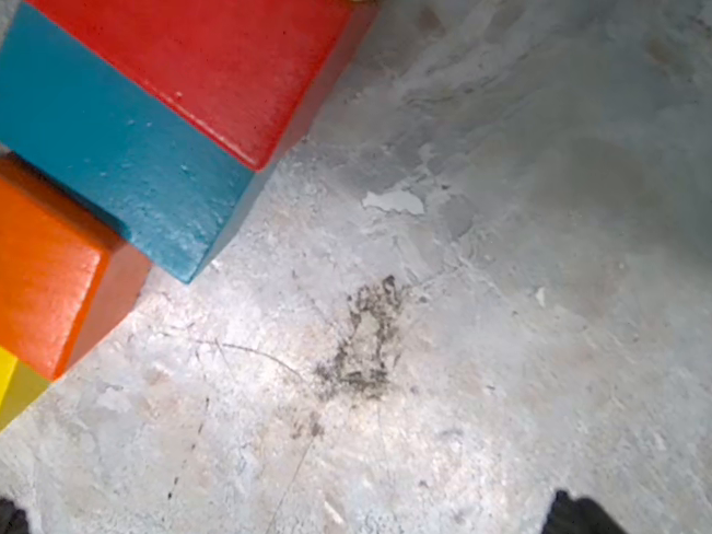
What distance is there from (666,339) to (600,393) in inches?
0.58

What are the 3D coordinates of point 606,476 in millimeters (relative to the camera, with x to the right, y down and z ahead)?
(46, 36, 152)

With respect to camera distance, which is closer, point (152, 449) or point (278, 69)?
point (278, 69)

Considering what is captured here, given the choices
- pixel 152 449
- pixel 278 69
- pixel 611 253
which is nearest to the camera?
pixel 278 69

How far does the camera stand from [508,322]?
0.477 ft

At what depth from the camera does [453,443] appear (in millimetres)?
154

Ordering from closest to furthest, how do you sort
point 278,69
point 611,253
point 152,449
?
point 278,69 < point 611,253 < point 152,449

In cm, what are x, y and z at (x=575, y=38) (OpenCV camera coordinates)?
(3.7, -3.8, 13.0)

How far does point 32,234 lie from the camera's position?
0.13 metres

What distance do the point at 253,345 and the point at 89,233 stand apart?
0.04 m

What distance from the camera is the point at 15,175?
0.410 feet

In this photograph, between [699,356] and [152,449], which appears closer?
[699,356]

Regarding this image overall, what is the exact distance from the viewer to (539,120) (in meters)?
0.13

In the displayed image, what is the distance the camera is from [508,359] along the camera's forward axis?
0.484 ft

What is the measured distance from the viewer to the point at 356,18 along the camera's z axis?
4.36 inches

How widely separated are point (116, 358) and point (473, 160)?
85mm

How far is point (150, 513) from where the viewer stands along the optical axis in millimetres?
168

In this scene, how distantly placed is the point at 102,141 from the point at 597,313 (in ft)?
0.31

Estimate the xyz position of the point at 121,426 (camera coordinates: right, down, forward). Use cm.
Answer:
(-5.2, 3.2, 16.3)

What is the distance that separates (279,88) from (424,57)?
0.04 meters

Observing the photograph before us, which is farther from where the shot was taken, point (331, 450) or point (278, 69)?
point (331, 450)

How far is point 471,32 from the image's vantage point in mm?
131
